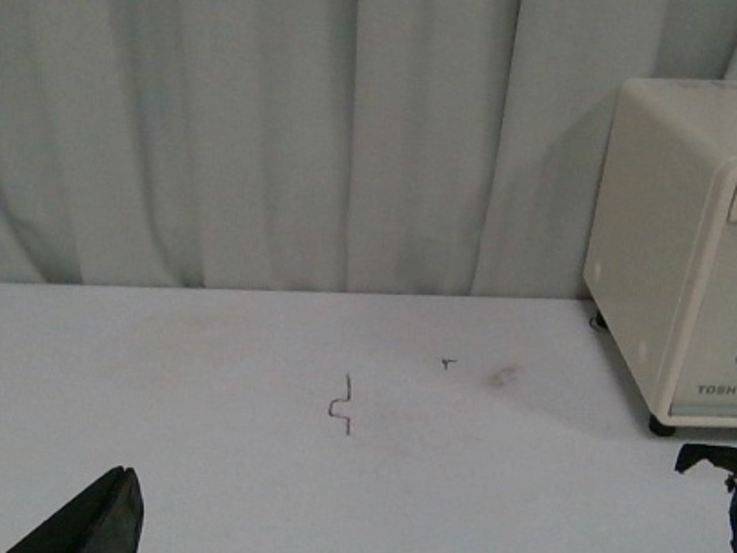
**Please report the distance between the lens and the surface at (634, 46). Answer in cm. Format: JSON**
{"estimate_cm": 54.5}

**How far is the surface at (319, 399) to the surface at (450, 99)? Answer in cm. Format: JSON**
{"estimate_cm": 24.9}

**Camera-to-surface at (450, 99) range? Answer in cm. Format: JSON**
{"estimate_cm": 56.4}

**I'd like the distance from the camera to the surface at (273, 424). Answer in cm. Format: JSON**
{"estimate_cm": 51.0}

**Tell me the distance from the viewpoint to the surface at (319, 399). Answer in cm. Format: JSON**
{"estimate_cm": 53.8}

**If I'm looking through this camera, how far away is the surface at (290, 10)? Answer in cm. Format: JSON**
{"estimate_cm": 53.4}

